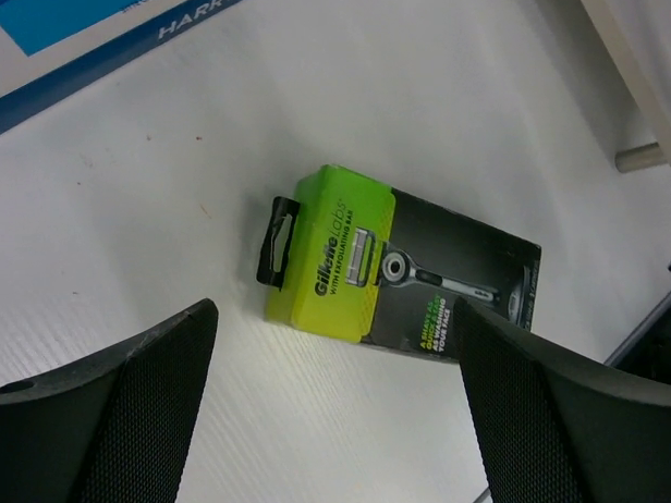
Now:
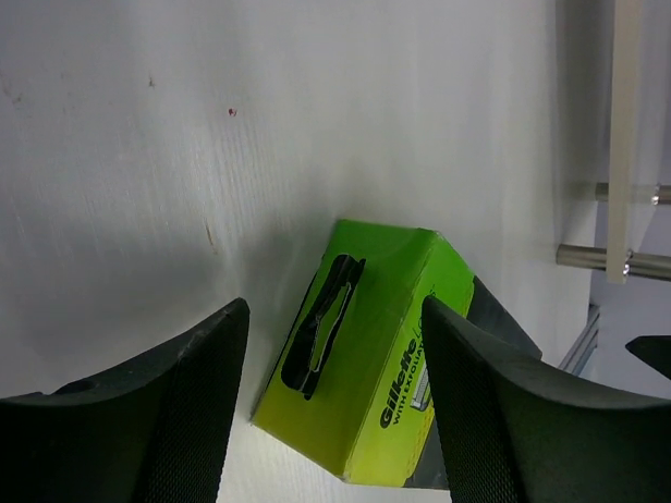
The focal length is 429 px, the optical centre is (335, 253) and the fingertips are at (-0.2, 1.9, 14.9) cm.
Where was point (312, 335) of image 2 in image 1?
[269, 249]
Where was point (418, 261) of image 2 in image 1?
[321, 186]
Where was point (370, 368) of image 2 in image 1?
[302, 259]
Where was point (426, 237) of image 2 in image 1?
[325, 170]
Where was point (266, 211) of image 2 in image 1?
[238, 187]
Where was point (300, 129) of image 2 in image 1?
[249, 133]
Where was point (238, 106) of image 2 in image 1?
[202, 134]
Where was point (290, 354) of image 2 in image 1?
[259, 265]
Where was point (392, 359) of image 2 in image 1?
[313, 250]
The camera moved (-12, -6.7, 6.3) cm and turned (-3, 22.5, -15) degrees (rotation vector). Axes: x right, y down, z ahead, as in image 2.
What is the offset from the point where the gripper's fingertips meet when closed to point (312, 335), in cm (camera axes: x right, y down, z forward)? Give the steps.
In image 1: (269, 249)
Lens distortion: small
Without the rotation = (269, 249) rotated by (3, -22.5, 15) degrees = (84, 180)
Shift in x = 84 - 312 = -228 px
Pixels from centre = 84 - 335 = -251 px
Depth = (focal length * move right - pixels from centre * move ahead) / shift = (429 * (-12) - (-251) * 6.3) / (-228) = (-5148 - (-1581.3)) / (-228) = -3566.7 / (-228) = 15.6 cm
Right of the camera = (x - centre x) * depth / focal length = (312 - 335) * 15.6 / 429 = -0.8 cm
Down from the camera = (y - centre y) * depth / focal length = (335 - 253) * 15.6 / 429 = 3.0 cm
From the fingertips = (right, down, depth) - fingertips = (-0.8, 3.0, 15.6) - (-0.2, 1.9, 14.9) = (-0.6, 1.1, 0.7) cm
Between the fingers? maybe
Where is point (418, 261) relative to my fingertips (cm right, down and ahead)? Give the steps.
In image 1: (321, 186)
Lens distortion: small
Without the rotation = (321, 186) rotated by (3, -22.5, 15) degrees = (166, 131)
Shift in x = 166 - 418 = -252 px
Pixels from centre = 166 - 335 = -169 px
Depth = (focal length * move right - pixels from centre * move ahead) / shift = (429 * (-12) - (-169) * 6.3) / (-252) = (-5148 - (-1064.7)) / (-252) = -4083.3 / (-252) = 16.2 cm
Right of the camera = (x - centre x) * depth / focal length = (418 - 335) * 16.2 / 429 = 3.1 cm
Down from the camera = (y - centre y) * depth / focal length = (261 - 253) * 16.2 / 429 = 0.3 cm
From the fingertips = (right, down, depth) - fingertips = (3.1, 0.3, 16.2) - (-0.2, 1.9, 14.9) = (3.3, -1.6, 1.3) cm
Between the fingers? no
